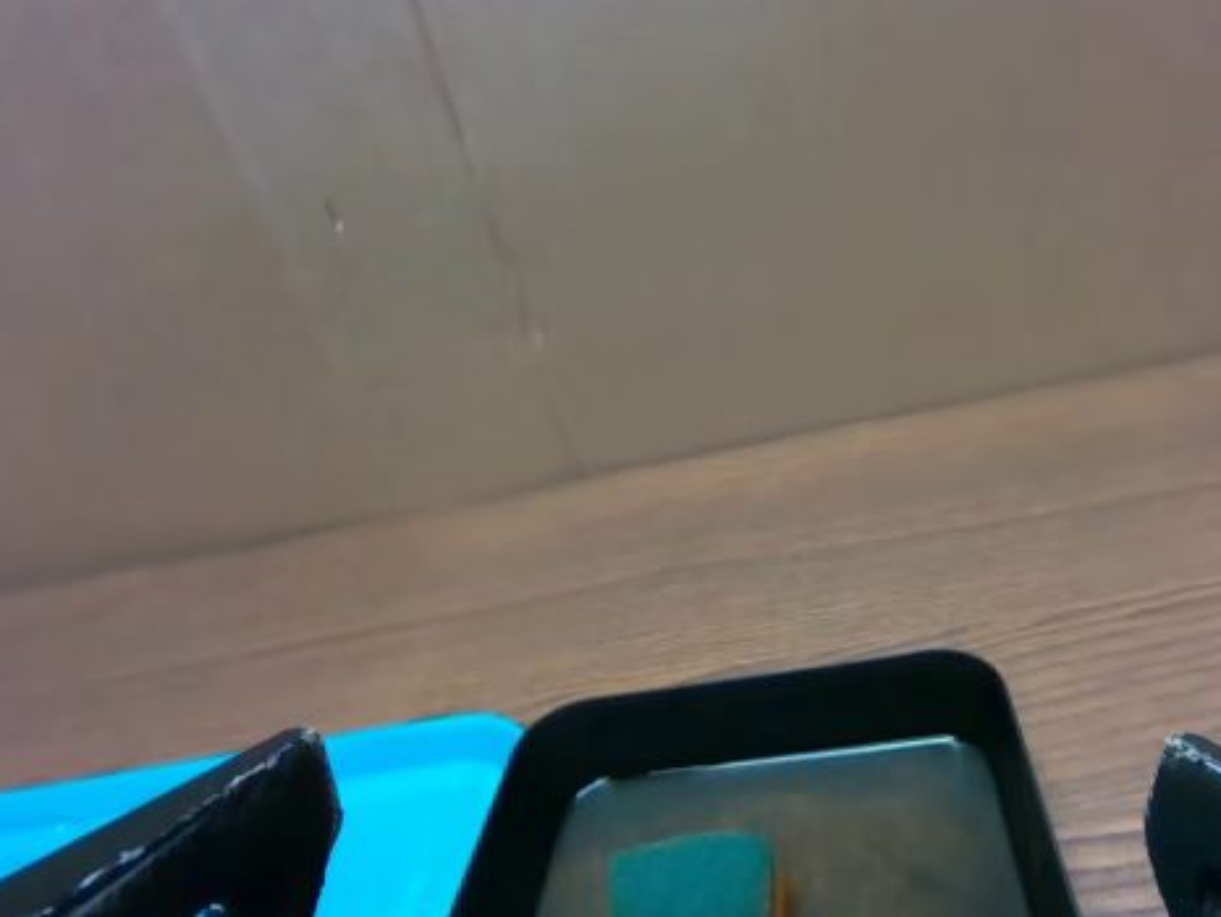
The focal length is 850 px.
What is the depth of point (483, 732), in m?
0.39
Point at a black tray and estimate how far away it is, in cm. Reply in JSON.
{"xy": [915, 695], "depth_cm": 33.1}
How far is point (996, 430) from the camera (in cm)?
56.7
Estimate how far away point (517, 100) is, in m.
0.53
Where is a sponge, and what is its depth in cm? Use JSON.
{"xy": [695, 884], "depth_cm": 27.2}
